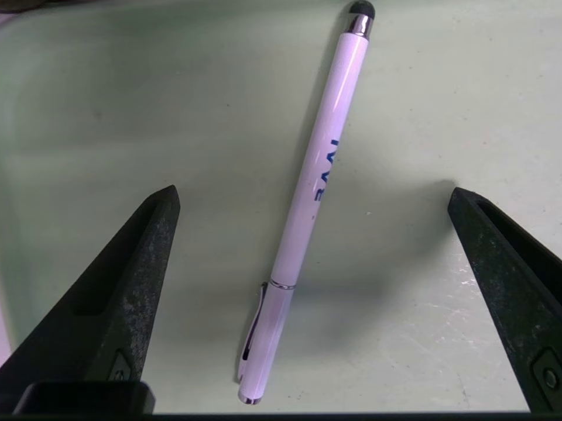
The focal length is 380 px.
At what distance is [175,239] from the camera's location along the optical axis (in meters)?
0.132

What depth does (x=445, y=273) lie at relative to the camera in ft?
0.425

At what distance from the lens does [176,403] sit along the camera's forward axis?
14.3 cm

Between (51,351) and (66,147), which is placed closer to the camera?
(51,351)

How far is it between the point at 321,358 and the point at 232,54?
110 millimetres

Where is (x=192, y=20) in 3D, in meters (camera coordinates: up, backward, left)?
(0.060, -0.120, 0.028)

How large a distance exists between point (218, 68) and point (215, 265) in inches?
2.62

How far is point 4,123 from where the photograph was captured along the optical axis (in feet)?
0.420

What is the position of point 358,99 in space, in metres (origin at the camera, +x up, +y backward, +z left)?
(0.036, -0.121, -0.025)

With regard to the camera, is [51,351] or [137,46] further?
[137,46]

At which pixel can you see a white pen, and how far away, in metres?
[307,205], 0.127 metres

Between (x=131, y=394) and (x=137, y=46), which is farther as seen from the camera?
(x=137, y=46)

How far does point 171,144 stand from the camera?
0.127m

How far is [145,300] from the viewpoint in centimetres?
9.2

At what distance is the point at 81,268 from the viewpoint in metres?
0.136

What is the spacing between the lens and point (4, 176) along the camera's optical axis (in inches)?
5.15

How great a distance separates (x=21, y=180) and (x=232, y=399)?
11.0 cm

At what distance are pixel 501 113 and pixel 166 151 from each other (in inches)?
4.33
